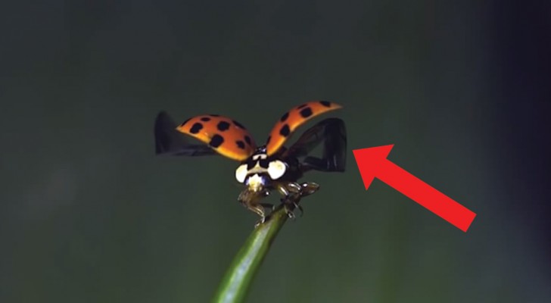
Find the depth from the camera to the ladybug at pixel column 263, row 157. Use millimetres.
56 mm or so.
